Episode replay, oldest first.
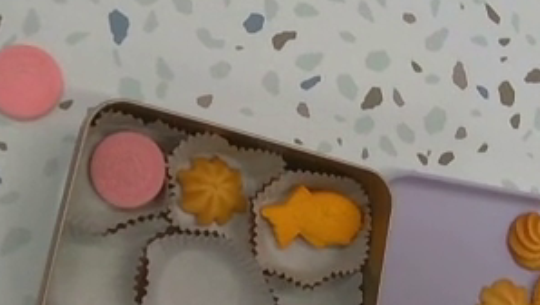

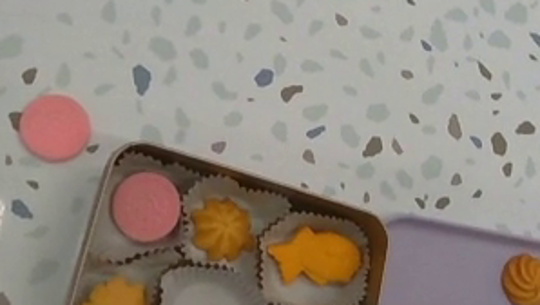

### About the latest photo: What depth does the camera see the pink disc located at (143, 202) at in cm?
44.6 cm

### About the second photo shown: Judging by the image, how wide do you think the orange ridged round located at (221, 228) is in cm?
3.7 cm

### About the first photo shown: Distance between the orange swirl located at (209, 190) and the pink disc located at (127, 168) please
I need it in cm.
5.1 cm

